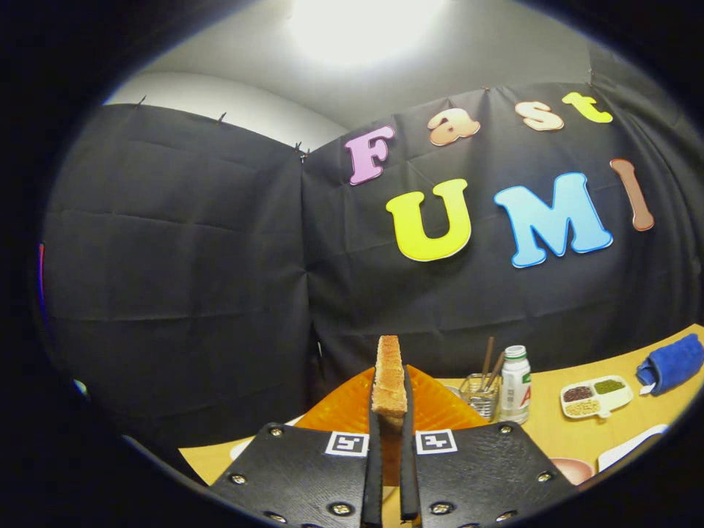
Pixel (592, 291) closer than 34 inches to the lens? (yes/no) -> yes
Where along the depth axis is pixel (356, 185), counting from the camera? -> 40.8 inches
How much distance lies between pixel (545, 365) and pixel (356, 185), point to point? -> 43.3 inches
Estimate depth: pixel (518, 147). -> 24.3 inches
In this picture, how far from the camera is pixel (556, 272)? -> 20.5 inches
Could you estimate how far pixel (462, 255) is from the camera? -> 28.4 inches
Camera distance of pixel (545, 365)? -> 19.2 inches
